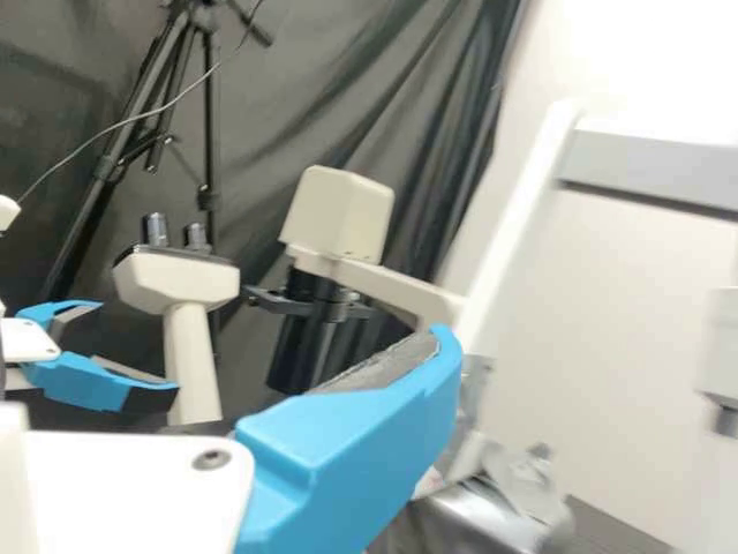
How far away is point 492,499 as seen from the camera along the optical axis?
0.32 m

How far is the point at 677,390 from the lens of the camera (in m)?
1.05

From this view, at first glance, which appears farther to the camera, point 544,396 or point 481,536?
point 544,396

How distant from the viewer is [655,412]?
41.74 inches

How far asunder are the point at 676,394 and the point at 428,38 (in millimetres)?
996

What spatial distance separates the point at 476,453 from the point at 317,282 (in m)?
0.18

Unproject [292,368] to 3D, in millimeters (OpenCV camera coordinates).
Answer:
(-71, 80, 436)

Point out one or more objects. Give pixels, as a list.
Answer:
- plain pale wall (646, 52)

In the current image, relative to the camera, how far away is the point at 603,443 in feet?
3.61

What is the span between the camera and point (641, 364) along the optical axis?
109.1cm

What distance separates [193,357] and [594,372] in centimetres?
91.4

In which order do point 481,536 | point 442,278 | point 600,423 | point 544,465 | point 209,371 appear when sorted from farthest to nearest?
point 442,278
point 600,423
point 209,371
point 544,465
point 481,536

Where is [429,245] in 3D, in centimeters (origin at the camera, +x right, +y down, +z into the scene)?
(15.6, -8.8, 140.8)

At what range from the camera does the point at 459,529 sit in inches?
11.93

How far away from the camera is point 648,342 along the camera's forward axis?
3.583 ft

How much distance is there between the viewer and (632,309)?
1.12 metres

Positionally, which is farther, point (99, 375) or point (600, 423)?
point (600, 423)

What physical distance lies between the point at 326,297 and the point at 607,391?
91.6 cm
